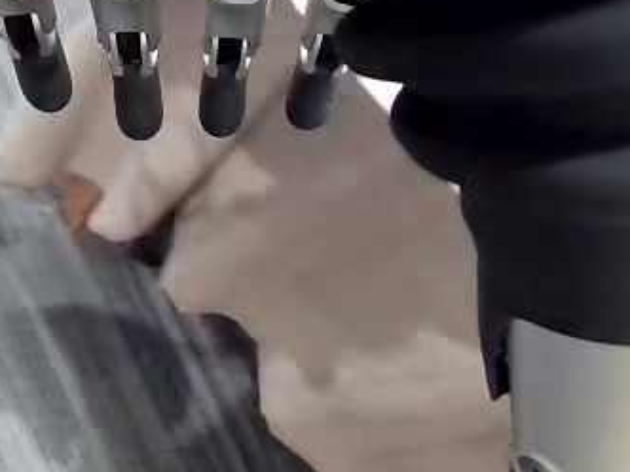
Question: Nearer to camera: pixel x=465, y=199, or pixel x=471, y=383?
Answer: pixel x=465, y=199

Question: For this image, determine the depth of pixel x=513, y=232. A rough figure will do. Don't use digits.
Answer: seven centimetres

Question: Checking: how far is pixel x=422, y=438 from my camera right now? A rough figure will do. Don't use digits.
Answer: thirty-seven centimetres

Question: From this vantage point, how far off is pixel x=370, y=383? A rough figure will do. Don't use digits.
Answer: thirty-seven centimetres

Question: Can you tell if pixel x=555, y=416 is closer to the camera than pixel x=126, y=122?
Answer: yes

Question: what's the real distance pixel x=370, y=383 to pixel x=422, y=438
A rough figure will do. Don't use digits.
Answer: four centimetres

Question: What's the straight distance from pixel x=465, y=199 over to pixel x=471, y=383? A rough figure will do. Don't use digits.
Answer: twenty-six centimetres

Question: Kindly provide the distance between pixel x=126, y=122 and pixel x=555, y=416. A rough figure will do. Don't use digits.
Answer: sixteen centimetres

